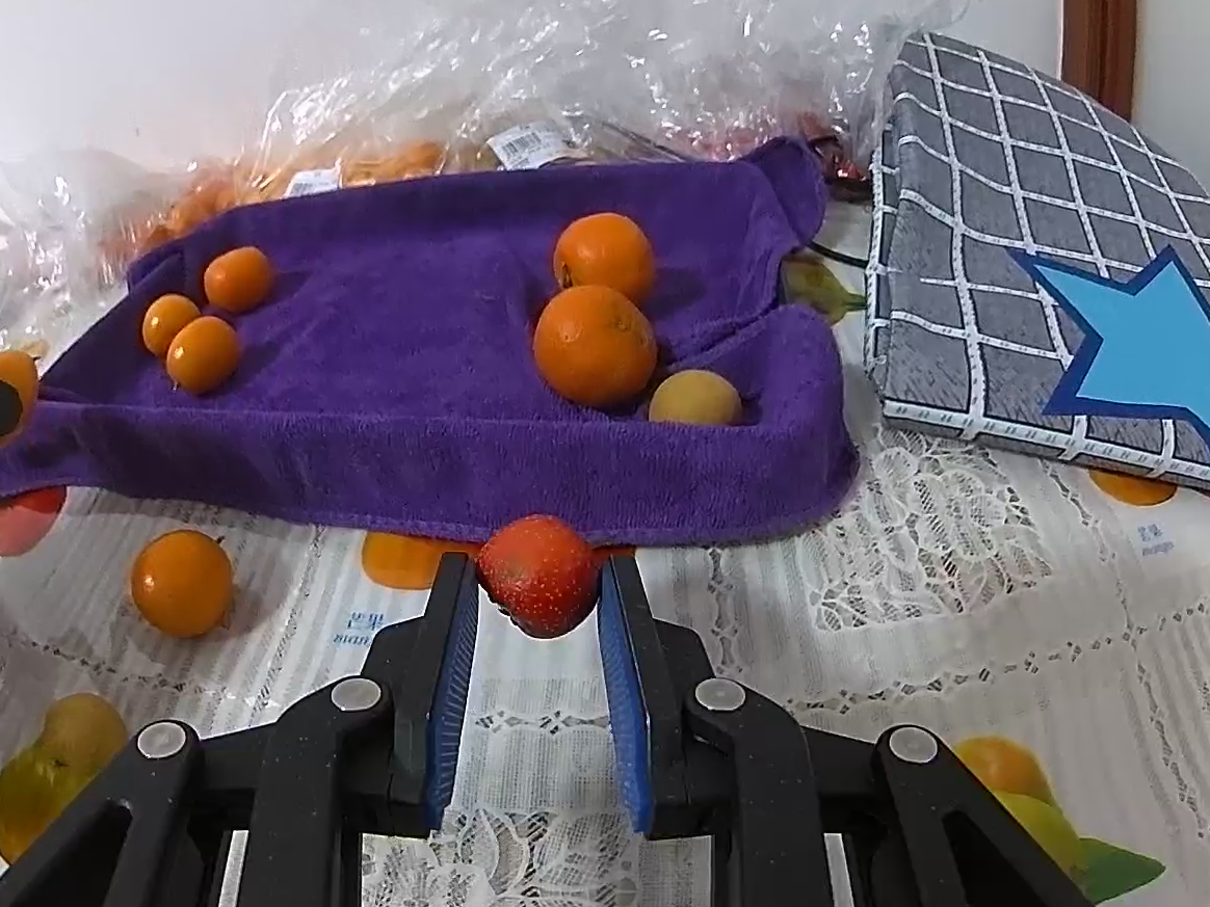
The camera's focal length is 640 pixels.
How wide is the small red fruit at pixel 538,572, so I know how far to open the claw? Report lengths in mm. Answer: 23
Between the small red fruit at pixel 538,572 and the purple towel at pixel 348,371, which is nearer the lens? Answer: small red fruit
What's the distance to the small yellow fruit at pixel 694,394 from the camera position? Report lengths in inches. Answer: 7.2
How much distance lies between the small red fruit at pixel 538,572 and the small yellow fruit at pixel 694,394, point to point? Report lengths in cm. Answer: 9.1
